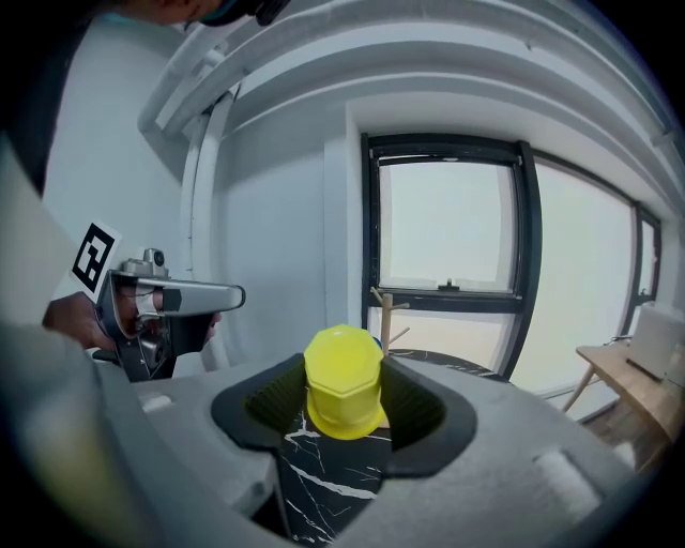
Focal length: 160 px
Out of the surface at 355,383 and the surface at 323,132, which is closer in?
[a] the surface at 355,383 [b] the surface at 323,132
Answer: [a] the surface at 355,383
Out of the surface at 290,344 and the surface at 394,240, which is closer in?
[a] the surface at 290,344 [b] the surface at 394,240
Answer: [a] the surface at 290,344
Tell me the distance from the viewpoint to the surface at 238,143.
[a] 140.0 centimetres [b] 69.6 centimetres [c] 17.2 centimetres [d] 34.6 centimetres
Answer: [b] 69.6 centimetres
camera to the surface at 482,250 distance pls
[a] 128.1 centimetres [b] 72.2 centimetres
Answer: [b] 72.2 centimetres
What depth would a depth sensor at the camera report for the surface at 485,269?
[a] 450.9 centimetres [b] 133.8 centimetres [c] 72.9 centimetres [d] 245.7 centimetres
Answer: [c] 72.9 centimetres
